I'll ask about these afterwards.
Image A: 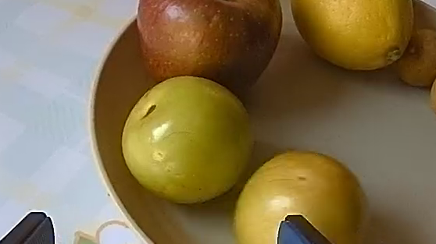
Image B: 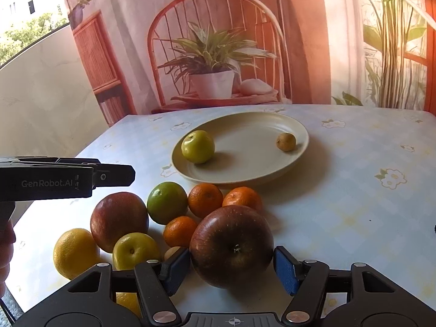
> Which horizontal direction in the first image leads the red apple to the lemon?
Right
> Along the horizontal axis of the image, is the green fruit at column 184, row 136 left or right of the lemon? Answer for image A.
Left
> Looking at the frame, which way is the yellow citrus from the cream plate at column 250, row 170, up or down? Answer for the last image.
Down
